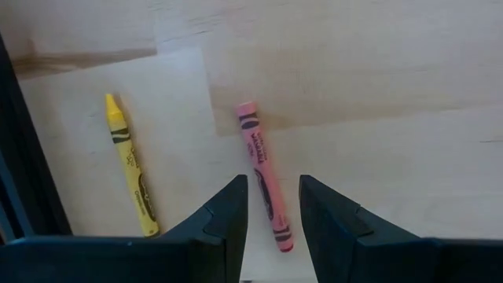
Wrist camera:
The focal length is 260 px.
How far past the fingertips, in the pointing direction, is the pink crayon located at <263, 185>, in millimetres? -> approximately 19 mm
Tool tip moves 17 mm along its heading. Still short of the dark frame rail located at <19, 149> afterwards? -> yep
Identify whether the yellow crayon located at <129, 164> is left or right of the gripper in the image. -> left
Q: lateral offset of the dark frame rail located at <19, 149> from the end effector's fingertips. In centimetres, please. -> 14.4 cm to the left
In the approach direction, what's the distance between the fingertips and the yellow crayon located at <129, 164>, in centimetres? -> approximately 3.3 cm
